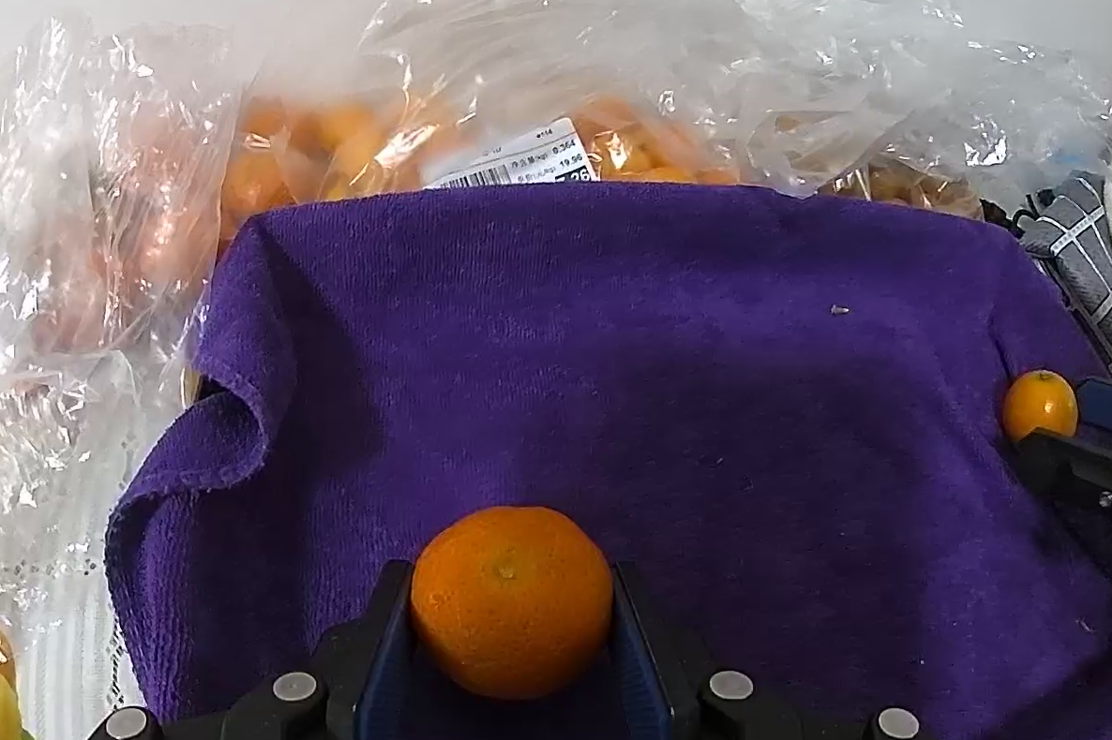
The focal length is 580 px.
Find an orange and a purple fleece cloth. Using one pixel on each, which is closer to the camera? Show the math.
Orange: at (512, 589), depth ≈ 10.0 cm
Purple fleece cloth: at (757, 391), depth ≈ 16.8 cm
Comparison: 10.0 < 16.8
Answer: orange
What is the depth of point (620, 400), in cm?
16.3
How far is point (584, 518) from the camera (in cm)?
14.3
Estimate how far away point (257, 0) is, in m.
0.176
